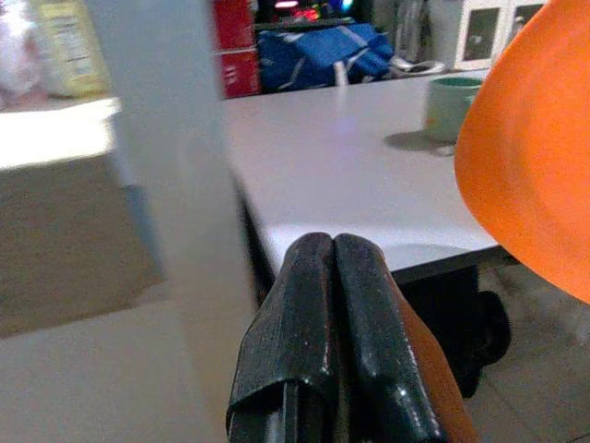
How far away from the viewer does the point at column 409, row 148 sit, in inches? ~21.2 in
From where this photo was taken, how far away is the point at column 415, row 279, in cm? ~29.1 cm
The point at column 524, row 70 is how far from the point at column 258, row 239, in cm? ~25.5 cm
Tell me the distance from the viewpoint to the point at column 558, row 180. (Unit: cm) ~26.9 cm
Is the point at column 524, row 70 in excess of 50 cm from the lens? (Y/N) N
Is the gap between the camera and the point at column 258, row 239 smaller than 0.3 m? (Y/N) N
